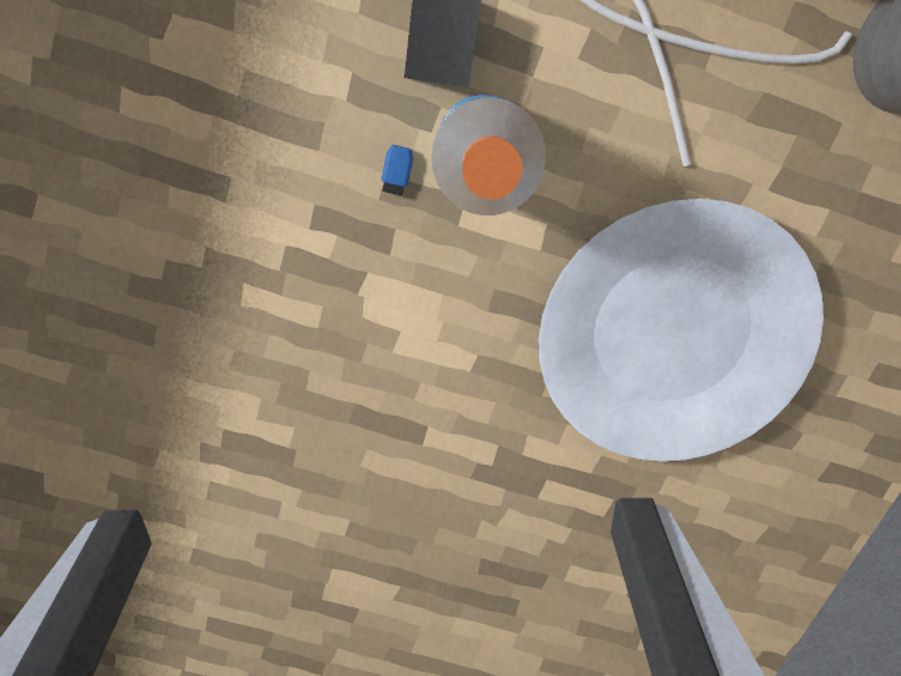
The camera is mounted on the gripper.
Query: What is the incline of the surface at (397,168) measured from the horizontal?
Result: ~0°.
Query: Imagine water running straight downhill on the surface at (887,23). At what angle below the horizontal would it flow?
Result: ~90°.
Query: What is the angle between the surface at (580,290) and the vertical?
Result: ~65°.
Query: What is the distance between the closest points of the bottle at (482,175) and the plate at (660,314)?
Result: ~6.9 centimetres.
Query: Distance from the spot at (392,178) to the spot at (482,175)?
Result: ~15.4 centimetres.
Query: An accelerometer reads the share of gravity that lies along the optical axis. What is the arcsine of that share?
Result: ~69°.
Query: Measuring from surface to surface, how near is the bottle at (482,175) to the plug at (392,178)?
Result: ~1.8 centimetres.
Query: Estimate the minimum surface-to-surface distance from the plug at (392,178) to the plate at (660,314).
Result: ~12.8 centimetres.
